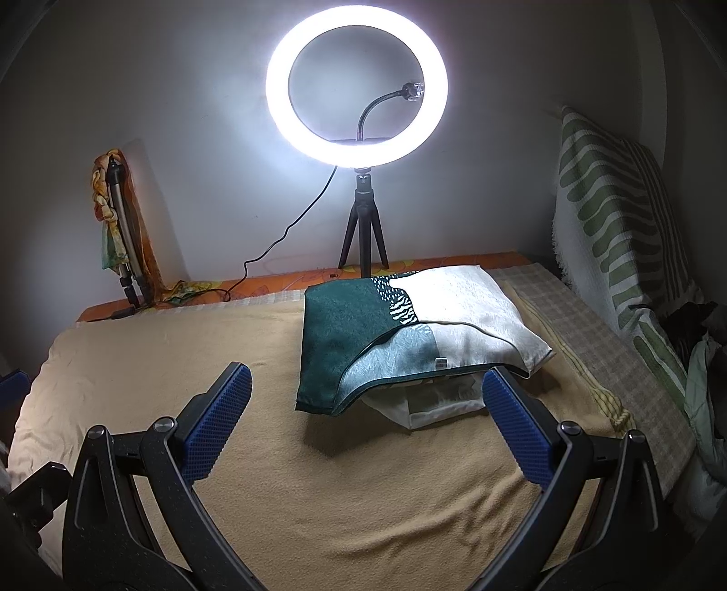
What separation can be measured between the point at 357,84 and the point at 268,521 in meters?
0.602

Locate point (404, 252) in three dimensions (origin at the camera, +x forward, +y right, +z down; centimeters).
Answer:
(59.5, 8.6, -9.1)

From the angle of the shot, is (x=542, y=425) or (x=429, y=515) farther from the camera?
(x=429, y=515)

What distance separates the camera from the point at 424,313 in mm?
340

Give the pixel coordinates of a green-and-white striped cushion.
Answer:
[609,227]

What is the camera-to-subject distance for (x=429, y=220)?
0.574 m

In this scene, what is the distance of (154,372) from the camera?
32.3cm

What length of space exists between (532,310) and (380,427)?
34.7 cm

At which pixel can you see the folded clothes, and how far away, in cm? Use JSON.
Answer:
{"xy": [409, 336], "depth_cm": 31.4}

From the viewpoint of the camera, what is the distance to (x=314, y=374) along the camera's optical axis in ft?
0.919

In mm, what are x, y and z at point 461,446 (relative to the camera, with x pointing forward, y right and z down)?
(249, 101, 160)

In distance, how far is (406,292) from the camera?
374 mm

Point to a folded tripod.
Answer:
(126,220)

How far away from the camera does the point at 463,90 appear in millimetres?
440

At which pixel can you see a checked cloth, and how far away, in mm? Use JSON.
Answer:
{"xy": [586, 332], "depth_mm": 385}

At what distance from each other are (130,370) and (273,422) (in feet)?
0.957

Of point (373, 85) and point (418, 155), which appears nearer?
point (373, 85)

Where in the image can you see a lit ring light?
[357, 86]

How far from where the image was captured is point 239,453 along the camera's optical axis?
234mm

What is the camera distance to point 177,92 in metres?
0.331

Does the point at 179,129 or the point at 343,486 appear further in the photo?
the point at 179,129

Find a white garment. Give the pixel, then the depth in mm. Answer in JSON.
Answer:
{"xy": [436, 402], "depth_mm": 286}

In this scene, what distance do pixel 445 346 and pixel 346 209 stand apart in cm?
33.7
